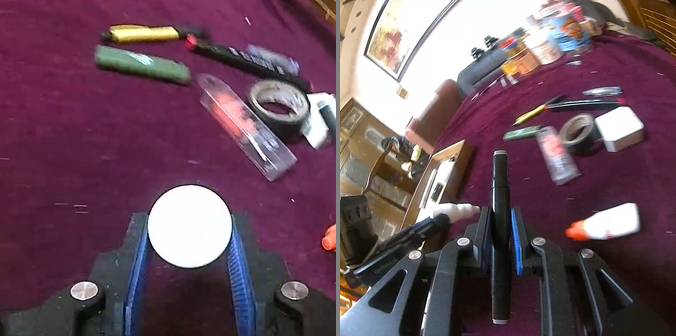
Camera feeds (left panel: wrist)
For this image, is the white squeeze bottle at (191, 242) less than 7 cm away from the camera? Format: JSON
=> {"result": false}
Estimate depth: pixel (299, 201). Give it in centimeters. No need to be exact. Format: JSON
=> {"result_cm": 26}
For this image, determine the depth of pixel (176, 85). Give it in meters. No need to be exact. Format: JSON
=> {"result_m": 0.29}
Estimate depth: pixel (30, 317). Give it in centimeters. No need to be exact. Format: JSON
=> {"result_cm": 8}
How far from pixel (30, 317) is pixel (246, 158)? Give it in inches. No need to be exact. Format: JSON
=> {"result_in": 8}
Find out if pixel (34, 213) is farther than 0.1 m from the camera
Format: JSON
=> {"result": true}
